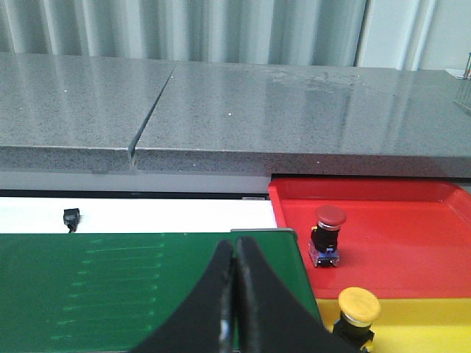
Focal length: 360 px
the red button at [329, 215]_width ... 3.6 centimetres
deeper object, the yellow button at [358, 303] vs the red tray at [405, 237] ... the red tray
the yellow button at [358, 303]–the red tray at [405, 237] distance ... 24.8 centimetres
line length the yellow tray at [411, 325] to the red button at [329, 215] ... 14.7 centimetres
